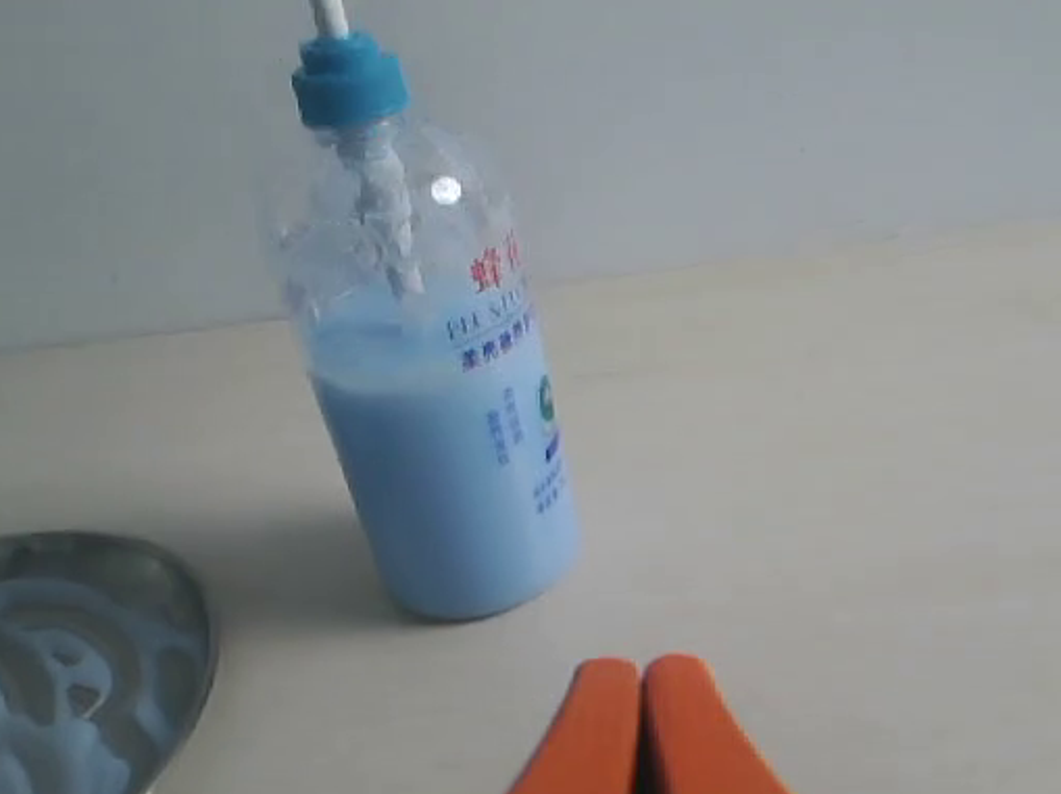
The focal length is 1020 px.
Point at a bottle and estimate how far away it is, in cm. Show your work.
Location: (449, 459)
Edge pixels: (299, 327), (525, 275)
Span in the image = √((525 − 299)² + (327 − 275)²) = 232 px
Real span ≈ 7.9 cm
Depth = focal length × real span / span in the image = 1020 × 7.9 / 232 = 34.7 cm
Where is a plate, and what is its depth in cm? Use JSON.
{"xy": [178, 617], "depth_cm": 43.5}
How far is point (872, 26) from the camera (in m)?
0.610
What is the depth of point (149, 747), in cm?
37.9
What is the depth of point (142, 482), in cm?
54.3
